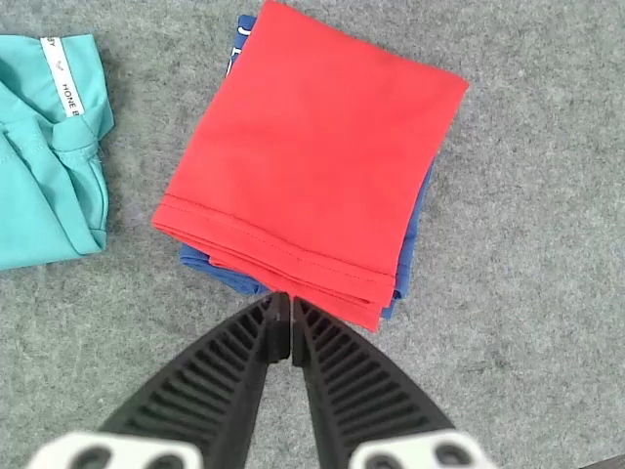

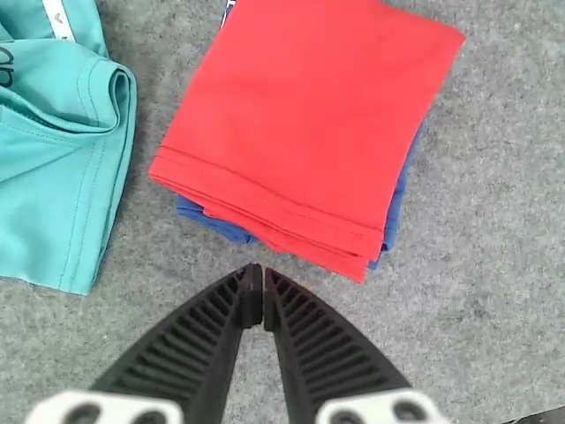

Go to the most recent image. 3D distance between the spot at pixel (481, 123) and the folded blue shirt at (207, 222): 8.6 inches
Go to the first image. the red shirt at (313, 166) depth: 9.9 inches
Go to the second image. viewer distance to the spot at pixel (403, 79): 9.3 inches
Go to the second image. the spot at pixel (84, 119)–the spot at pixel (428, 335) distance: 11.2 inches
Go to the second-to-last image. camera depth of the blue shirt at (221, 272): 10.3 inches
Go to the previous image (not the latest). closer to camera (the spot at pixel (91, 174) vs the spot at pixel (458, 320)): The spot at pixel (91, 174)
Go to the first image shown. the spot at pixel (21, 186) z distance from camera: 9.9 inches
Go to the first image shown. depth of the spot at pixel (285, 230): 9.5 inches
